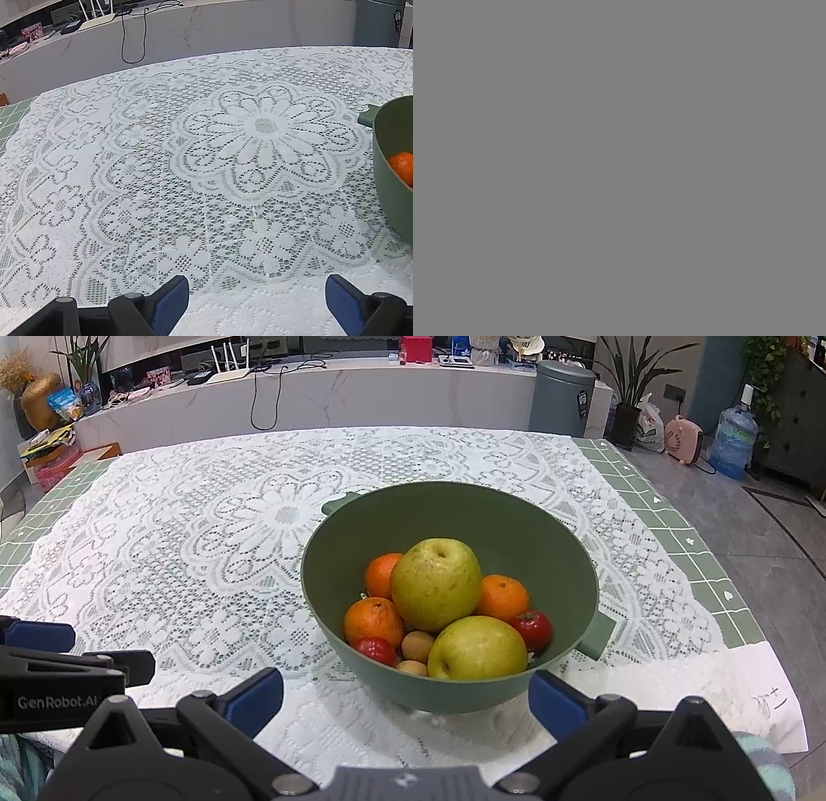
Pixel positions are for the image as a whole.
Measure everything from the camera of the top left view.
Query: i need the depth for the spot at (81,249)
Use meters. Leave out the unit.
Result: 0.302
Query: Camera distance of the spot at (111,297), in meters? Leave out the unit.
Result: 0.256
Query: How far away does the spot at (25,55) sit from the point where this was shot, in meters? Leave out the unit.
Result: 1.518
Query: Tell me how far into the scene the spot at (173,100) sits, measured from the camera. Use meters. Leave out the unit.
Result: 0.492
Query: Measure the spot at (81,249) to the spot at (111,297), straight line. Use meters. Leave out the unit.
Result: 0.071
